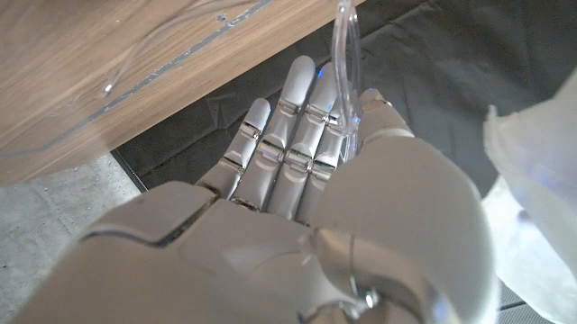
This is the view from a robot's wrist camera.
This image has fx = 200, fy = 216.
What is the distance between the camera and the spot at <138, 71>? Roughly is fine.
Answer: About 28 cm
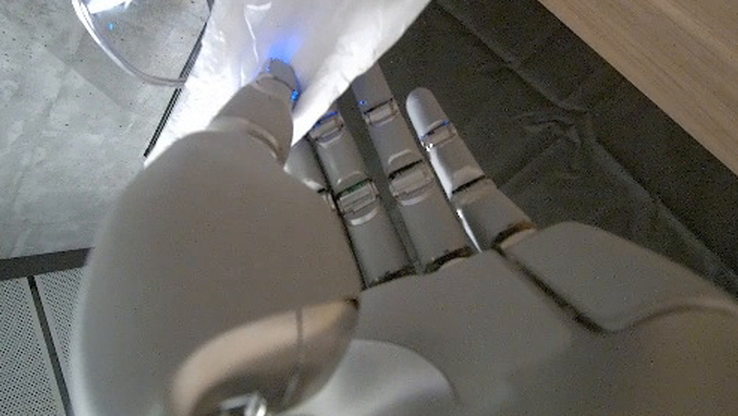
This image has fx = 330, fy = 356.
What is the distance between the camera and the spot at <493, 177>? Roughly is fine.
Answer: About 50 cm
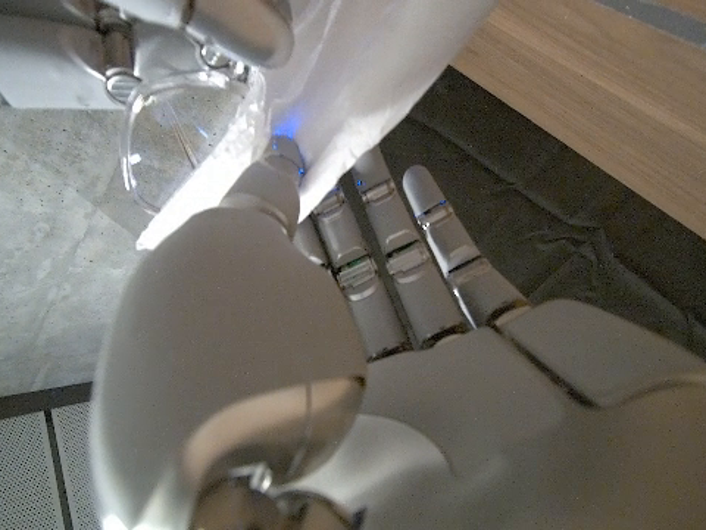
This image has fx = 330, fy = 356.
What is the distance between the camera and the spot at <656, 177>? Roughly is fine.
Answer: About 35 cm
